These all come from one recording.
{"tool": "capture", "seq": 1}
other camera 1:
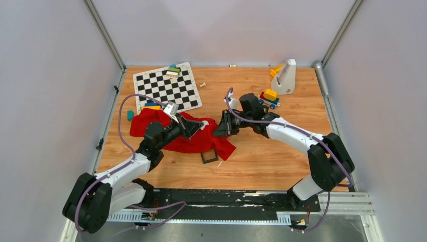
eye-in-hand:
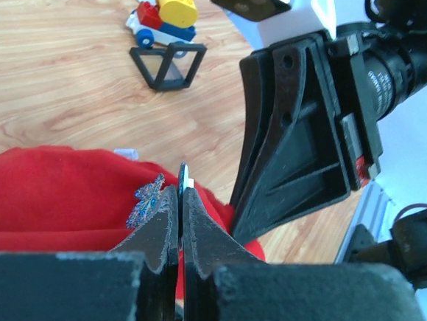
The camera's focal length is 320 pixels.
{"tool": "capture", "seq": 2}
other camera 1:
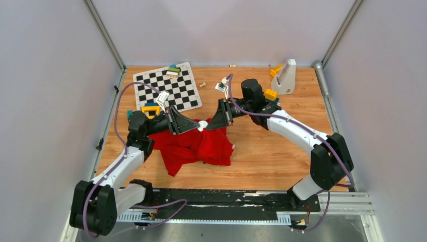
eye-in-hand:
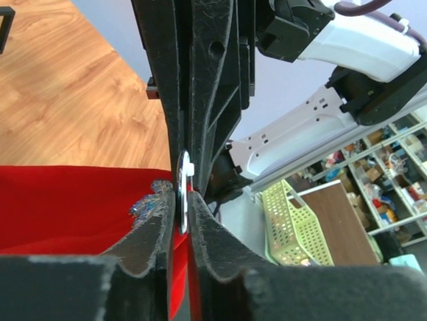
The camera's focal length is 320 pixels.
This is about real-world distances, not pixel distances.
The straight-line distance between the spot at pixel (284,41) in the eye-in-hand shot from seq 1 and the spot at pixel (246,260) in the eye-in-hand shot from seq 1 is 16.5 centimeters.
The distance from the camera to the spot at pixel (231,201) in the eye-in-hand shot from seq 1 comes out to 20.6 centimeters.
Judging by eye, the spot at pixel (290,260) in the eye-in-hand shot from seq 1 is 44.9 centimeters from the camera.
